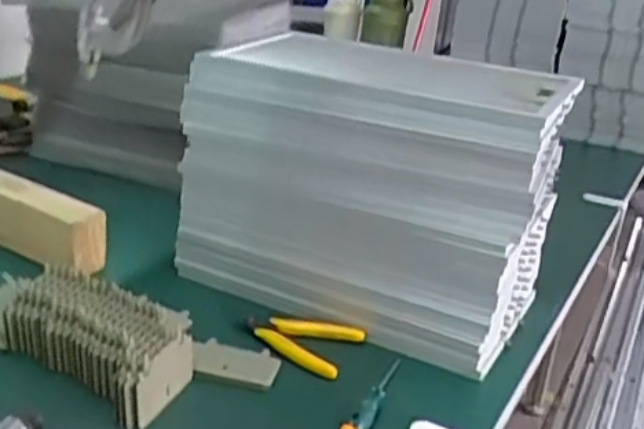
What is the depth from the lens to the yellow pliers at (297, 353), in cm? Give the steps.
Edge pixels: (247, 317), (365, 340)
Actual size parallel to the image plane ≈ 11.0 cm
Apparent size = sqrt((365 - 247)^2 + (340 - 317)^2) = 120 px
Focal length ≈ 790 px
Depth = focal length * actual size / apparent size = 790 * 11.0 / 120 = 72.4 cm
